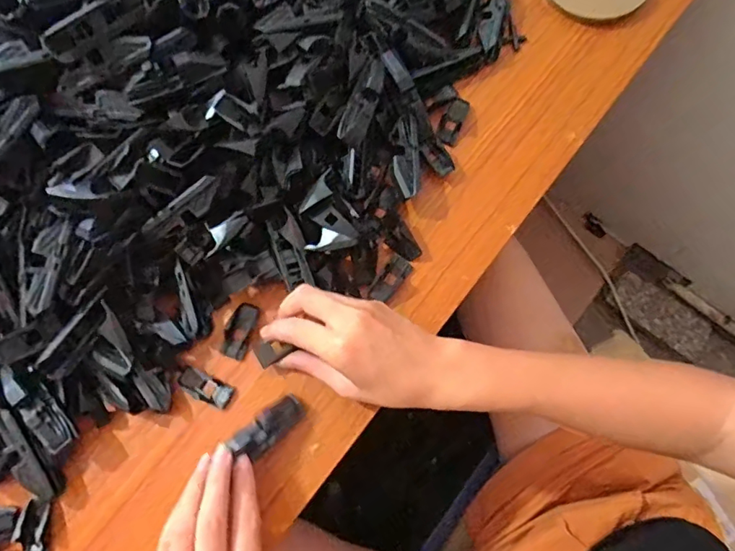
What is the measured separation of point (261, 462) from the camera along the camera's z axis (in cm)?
35.5

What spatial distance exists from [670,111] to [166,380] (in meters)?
0.975

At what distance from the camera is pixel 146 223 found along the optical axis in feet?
1.188

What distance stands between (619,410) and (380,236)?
20.7 centimetres

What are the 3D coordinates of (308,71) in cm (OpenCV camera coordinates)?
(-4.3, -15.0, 37.1)

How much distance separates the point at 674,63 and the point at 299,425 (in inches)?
34.53

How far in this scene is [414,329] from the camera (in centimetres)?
35.0

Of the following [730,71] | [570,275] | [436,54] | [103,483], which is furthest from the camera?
[570,275]

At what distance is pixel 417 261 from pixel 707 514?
1.279 ft

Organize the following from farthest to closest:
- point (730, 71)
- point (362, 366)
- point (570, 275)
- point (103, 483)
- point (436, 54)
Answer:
point (570, 275) → point (730, 71) → point (436, 54) → point (103, 483) → point (362, 366)

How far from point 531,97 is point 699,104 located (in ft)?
2.052

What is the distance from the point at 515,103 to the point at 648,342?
0.801 meters

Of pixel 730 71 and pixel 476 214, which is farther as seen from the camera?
pixel 730 71

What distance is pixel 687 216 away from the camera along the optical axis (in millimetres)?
1077

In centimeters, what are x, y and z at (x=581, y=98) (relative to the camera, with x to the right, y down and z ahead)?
(18.5, -15.3, 43.7)

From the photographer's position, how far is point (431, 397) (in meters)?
0.335

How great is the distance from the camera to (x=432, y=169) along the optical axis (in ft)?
1.365

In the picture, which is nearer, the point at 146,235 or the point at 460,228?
the point at 146,235

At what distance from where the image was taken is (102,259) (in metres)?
0.351

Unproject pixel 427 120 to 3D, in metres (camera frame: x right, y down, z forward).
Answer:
(0.050, -0.130, 0.423)

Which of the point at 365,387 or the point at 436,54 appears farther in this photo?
the point at 436,54

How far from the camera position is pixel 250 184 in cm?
36.8

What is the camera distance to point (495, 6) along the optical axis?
443mm
